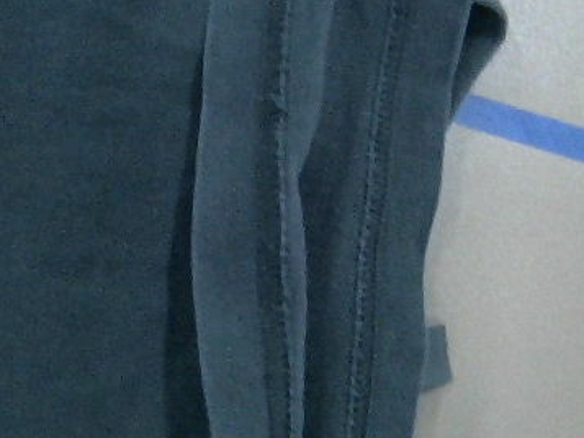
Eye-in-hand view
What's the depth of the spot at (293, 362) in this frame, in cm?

19.1cm

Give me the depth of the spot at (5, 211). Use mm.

190mm

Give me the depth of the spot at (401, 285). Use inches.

8.0in

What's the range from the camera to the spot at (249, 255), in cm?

19.3cm

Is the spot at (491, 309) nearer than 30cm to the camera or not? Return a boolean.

true

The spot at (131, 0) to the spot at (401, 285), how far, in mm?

105mm

